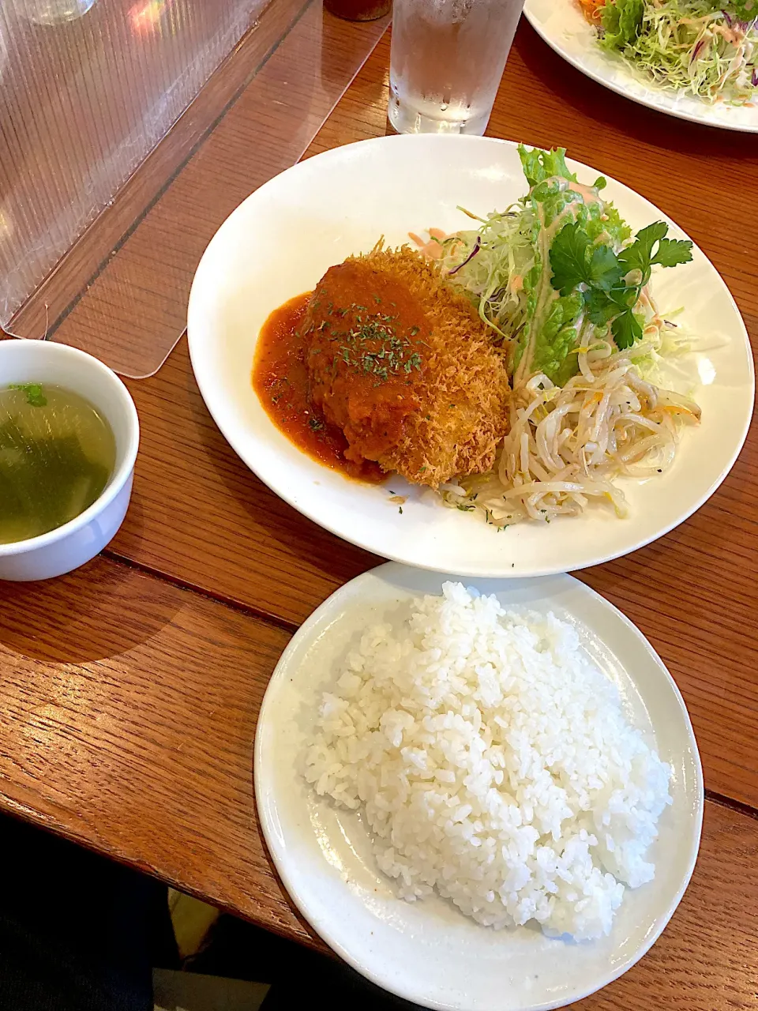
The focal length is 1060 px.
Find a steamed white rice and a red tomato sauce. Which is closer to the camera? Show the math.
Steamed white rice: pixel (491, 765), depth ≈ 39.7 cm
Red tomato sauce: pixel (293, 392), depth ≈ 47.7 cm
Comparison: 39.7 < 47.7
Closer: steamed white rice
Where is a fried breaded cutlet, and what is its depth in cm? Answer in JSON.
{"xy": [407, 367], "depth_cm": 46.5}
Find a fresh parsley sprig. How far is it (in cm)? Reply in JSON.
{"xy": [613, 273], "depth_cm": 47.0}
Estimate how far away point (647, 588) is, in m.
0.463
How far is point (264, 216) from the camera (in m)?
0.508
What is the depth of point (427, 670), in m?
0.405
